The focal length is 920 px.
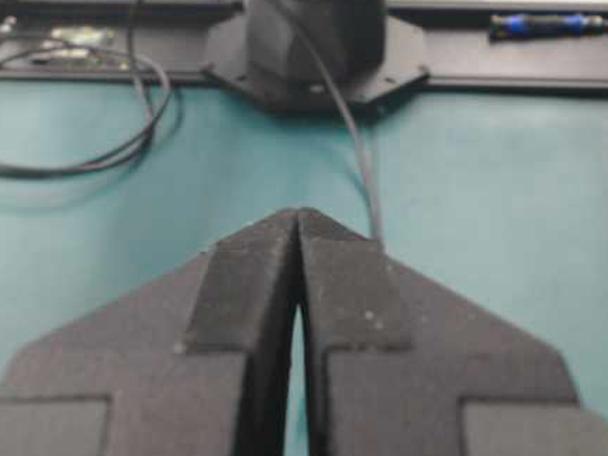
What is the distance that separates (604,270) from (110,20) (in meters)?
0.528

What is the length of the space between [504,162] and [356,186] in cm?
10.5

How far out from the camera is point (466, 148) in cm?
65.3

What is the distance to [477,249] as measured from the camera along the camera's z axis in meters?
0.558

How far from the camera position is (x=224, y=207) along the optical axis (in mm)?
621

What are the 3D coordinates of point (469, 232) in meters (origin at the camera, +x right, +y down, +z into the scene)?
(0.103, 0.003, 0.571)

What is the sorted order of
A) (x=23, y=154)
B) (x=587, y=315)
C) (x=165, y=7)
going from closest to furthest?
(x=587, y=315) < (x=23, y=154) < (x=165, y=7)

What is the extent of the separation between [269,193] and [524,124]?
0.202 m

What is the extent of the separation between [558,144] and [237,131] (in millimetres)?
239

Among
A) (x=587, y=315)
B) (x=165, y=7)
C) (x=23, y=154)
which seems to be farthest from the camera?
(x=165, y=7)

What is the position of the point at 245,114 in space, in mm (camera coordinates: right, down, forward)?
(-46, -90, 724)

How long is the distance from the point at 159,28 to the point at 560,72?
1.168 ft

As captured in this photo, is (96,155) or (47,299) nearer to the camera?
(47,299)

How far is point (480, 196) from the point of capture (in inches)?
23.83

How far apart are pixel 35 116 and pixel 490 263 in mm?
372

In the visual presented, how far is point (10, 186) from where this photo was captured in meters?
0.625

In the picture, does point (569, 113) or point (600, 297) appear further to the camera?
point (569, 113)

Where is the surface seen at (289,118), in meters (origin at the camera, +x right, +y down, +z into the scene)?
(-0.012, -0.086, 0.722)

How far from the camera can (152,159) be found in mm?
662

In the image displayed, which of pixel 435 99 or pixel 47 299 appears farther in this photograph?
pixel 435 99

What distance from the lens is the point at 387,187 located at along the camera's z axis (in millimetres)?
608

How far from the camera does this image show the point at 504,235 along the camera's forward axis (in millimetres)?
570

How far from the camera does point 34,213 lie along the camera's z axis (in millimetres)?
602
